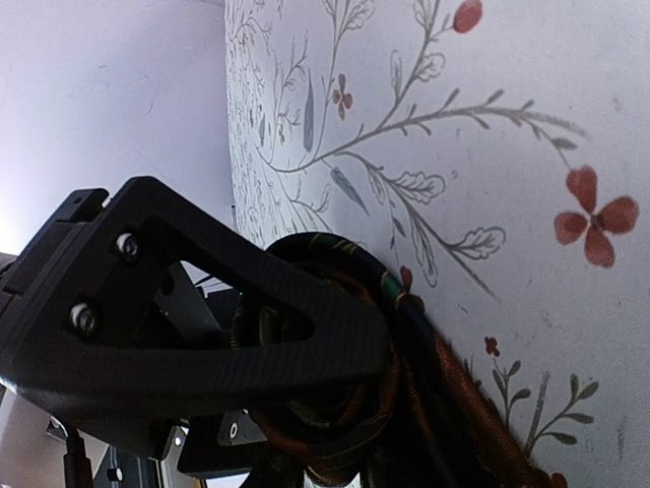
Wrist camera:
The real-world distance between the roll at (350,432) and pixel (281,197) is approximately 0.15 meters.
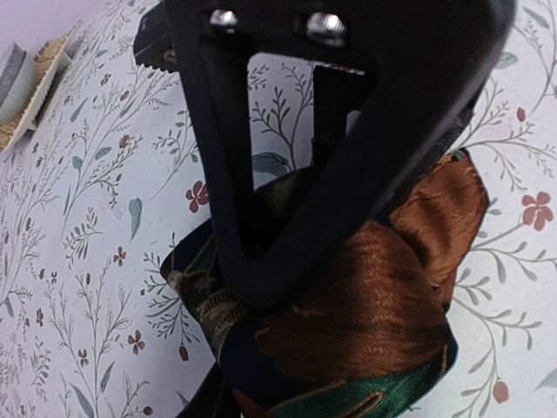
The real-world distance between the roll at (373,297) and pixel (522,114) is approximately 0.13 meters.
